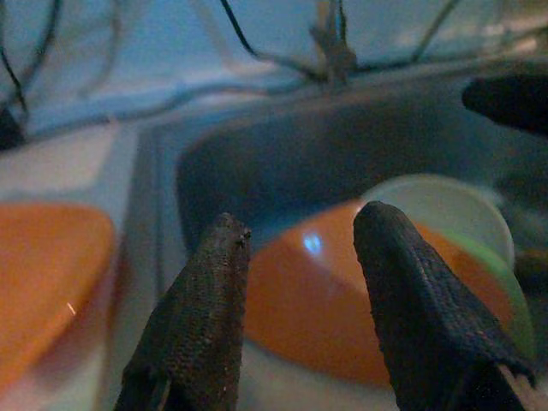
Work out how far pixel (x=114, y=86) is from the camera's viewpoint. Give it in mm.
441 millimetres
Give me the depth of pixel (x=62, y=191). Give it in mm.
294 millimetres
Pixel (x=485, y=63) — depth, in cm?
51.5 centimetres
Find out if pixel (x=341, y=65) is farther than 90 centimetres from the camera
no
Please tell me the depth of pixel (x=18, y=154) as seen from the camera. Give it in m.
0.382 metres
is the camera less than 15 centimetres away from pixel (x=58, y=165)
no
